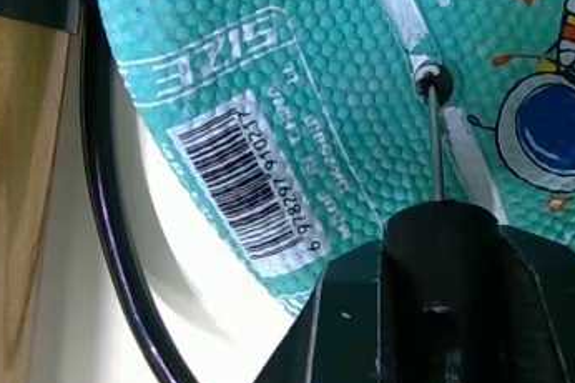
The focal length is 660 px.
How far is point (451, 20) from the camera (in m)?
0.106
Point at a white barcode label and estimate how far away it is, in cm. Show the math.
Position in the image: (233, 154)
Opposite edges: (210, 112), (293, 270)
Span in the image = sqrt((293 - 210)**2 + (270 - 112)**2) = 178 px
Physical span ~ 3.1 cm
Depth = focal length * physical span / span in the image = 660 * 3.1 / 178 = 11.5 cm
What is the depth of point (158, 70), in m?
0.104
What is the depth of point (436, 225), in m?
0.091
